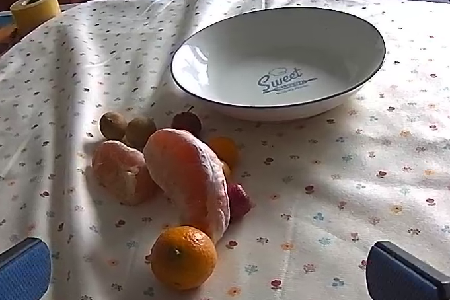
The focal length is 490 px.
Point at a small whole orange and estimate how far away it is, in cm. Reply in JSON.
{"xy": [184, 258], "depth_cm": 28.6}
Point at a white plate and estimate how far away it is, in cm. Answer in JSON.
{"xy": [371, 39], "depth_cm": 46.5}
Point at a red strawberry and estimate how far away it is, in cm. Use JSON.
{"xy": [240, 199], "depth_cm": 33.8}
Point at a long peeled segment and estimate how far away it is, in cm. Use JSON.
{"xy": [192, 182], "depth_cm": 32.9}
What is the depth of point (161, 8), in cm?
73.7
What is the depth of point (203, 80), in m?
0.484
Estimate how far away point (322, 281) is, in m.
0.286
